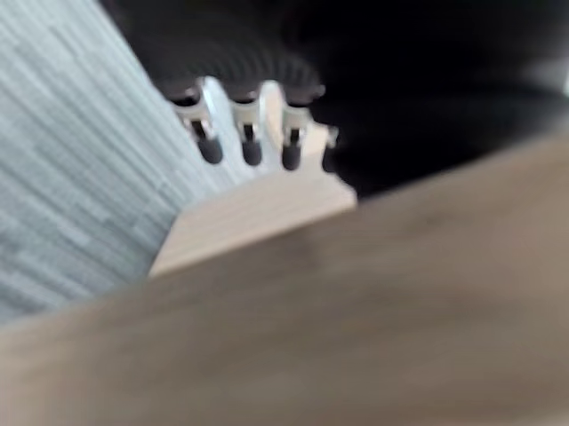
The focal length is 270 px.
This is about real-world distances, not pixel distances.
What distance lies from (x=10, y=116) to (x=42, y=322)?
869 millimetres

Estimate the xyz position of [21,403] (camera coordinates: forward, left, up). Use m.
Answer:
(0.074, 0.076, -0.053)

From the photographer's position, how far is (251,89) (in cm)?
14.9

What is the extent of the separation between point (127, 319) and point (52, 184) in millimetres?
846

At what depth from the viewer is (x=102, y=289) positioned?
71.8cm

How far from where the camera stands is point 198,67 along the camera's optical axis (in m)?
0.118

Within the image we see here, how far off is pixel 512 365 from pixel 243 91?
0.156 metres

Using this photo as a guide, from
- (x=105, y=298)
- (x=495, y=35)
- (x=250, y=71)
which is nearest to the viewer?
(x=495, y=35)

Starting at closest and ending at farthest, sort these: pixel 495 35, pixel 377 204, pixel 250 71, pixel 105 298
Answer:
pixel 495 35 → pixel 377 204 → pixel 105 298 → pixel 250 71

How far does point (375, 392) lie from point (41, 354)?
96 millimetres

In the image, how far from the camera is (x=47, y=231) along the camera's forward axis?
2.115 feet

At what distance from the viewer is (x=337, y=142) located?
0.198 feet

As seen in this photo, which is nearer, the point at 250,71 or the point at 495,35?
the point at 495,35

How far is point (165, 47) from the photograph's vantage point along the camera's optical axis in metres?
0.110

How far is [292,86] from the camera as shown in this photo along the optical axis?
0.125 m

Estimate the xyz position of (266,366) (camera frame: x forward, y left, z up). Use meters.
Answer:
(0.055, 0.005, -0.030)

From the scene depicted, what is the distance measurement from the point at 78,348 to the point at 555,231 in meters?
0.115

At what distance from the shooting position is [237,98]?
170mm

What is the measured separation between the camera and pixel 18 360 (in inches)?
3.23

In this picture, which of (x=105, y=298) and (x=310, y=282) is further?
(x=105, y=298)

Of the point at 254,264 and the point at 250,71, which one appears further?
the point at 250,71

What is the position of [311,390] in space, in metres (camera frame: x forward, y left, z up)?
(0.050, -0.004, -0.032)

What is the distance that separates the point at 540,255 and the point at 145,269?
3.186 feet
